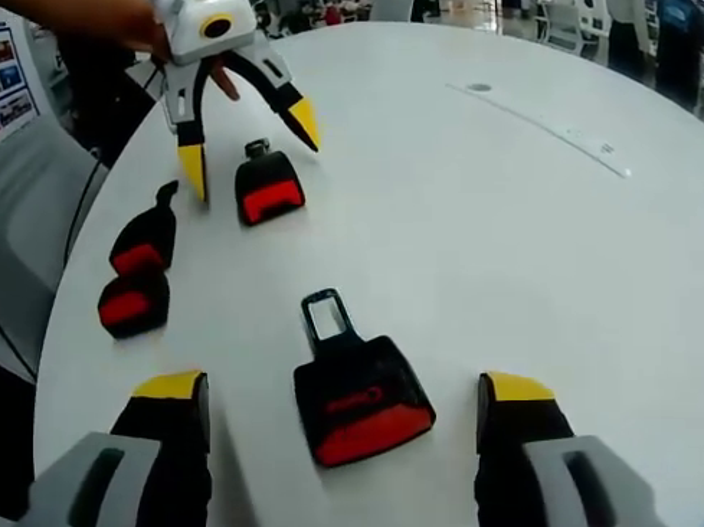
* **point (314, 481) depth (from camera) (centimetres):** 10.6
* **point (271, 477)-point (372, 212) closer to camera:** point (271, 477)
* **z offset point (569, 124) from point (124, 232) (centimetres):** 7.1
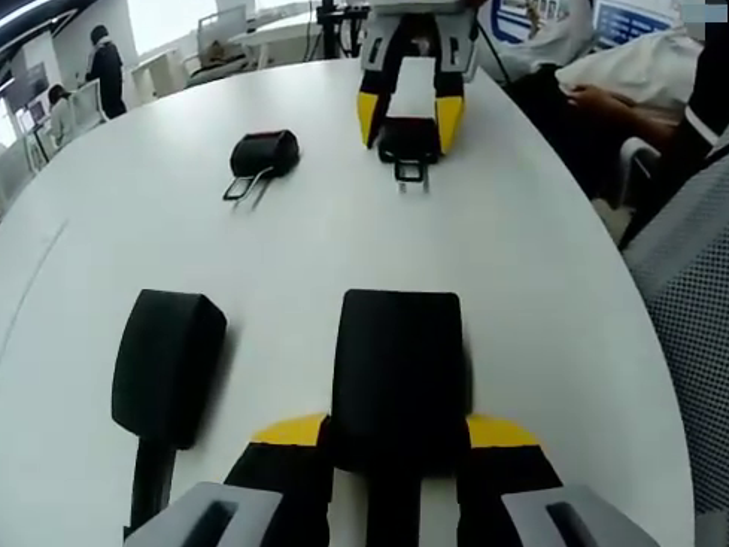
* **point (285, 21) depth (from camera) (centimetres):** 168.8
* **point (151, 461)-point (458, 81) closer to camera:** point (151, 461)
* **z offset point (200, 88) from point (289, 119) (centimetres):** 19.9
